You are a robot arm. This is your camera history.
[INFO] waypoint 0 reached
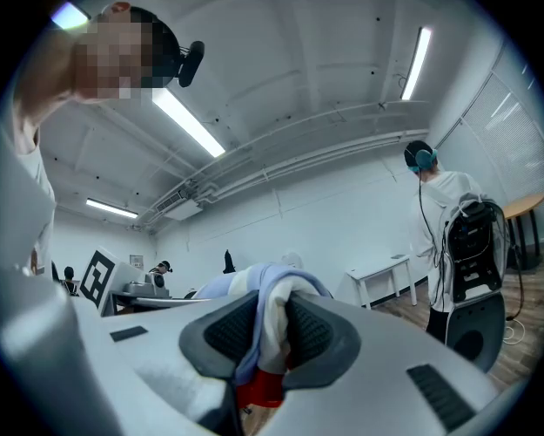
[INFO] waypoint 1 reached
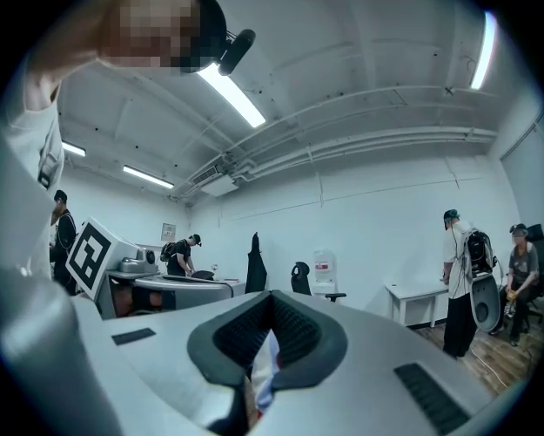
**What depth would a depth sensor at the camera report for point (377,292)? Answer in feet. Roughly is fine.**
4

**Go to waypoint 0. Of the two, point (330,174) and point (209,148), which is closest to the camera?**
point (209,148)

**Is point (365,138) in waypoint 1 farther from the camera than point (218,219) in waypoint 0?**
no

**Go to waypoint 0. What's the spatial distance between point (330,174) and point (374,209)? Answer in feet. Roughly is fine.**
3

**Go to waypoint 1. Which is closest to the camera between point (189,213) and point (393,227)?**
point (393,227)

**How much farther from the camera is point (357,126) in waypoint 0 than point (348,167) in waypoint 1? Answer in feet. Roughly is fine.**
1

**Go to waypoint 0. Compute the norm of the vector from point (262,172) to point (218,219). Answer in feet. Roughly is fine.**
5

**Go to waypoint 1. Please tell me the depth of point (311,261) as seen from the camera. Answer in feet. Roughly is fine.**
6

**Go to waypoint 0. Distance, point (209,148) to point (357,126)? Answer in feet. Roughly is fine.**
10

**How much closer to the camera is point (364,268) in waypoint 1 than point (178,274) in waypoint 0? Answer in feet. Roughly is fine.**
4

